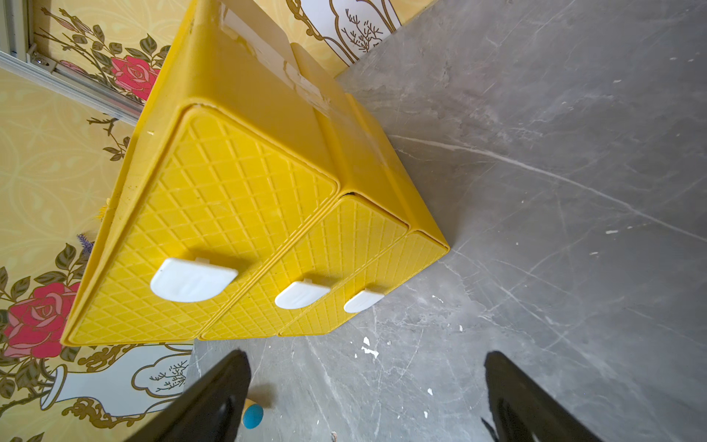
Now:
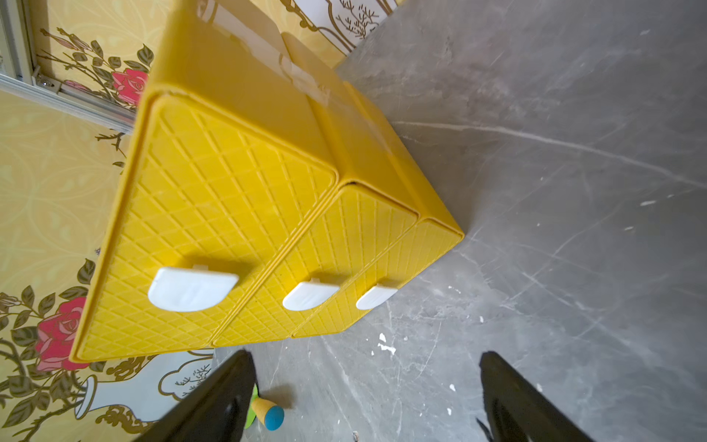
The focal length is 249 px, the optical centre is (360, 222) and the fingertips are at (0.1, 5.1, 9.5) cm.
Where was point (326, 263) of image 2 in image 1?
[320, 266]
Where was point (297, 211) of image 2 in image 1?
[298, 215]
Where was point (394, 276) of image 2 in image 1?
[382, 282]
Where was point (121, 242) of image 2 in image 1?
[133, 231]
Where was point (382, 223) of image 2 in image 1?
[375, 232]
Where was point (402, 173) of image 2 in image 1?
[396, 186]
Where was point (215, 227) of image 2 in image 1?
[222, 224]
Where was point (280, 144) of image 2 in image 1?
[291, 155]
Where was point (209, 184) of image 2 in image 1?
[223, 185]
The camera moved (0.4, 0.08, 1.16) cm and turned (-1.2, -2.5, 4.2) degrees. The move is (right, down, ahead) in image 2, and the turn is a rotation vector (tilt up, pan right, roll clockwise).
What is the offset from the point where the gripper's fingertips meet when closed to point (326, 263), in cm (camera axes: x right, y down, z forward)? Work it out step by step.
Match in image 1: (320, 266)
Lens distortion: small
With the camera's turn undone = (320, 266) rotated by (1.2, 2.5, -4.2) degrees = (334, 263)
Parallax in x = 334 − 326 = 8 px, too small to triangulate
Estimated depth ≈ 16.8 cm
Right of the camera ≈ -2.3 cm
Down from the camera ≈ 2.6 cm
From the fingertips = (right, down, depth) − fingertips = (-2.3, 2.6, 16.8) − (0.1, 5.1, 9.5) = (-2.4, -2.5, 7.3) cm
Would closing now pinch that exact spot? no
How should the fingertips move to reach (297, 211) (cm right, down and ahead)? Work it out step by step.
Match in image 1: (298, 215)
Lens distortion: small
With the camera's turn undone = (298, 215) rotated by (1.2, 2.5, -4.2) degrees = (309, 214)
Parallax in x = 309 − 297 = 12 px
Pixels from centre = 309 − 360 = -51 px
Depth = (focal length × move right − pixels from centre × move ahead) ÷ parallax = (249 × 0.4 − (-51) × 1.16) ÷ 12 = (99.6 − (-59.16)) ÷ 12 = 158.76 ÷ 12 = 13.2 cm
Right of the camera = (x − centre x) × depth ÷ focal length = (297 − 360) × 13.2 ÷ 249 = -3.3 cm
Down from the camera = (y − centre y) × depth ÷ focal length = (211 − 222) × 13.2 ÷ 249 = -0.6 cm
From the fingertips = (right, down, depth) − fingertips = (-3.3, -0.6, 13.2) − (0.1, 5.1, 9.5) = (-3.4, -5.7, 3.7) cm
Would closing now pinch that exact spot? no
